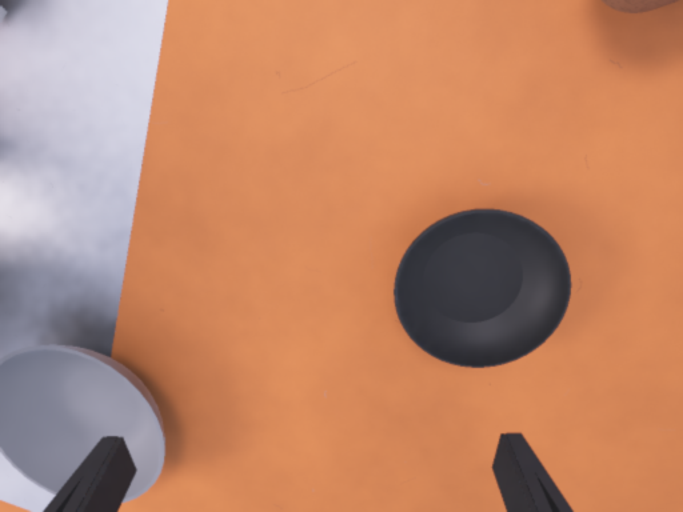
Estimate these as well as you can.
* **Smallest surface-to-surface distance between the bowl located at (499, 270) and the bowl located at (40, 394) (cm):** 18
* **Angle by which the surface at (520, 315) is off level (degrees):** 35
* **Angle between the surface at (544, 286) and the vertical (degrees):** 47
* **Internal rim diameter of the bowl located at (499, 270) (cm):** 10
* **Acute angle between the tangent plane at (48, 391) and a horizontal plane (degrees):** 32
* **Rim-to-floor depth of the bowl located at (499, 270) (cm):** 2
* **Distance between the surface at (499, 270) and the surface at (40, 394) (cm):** 36
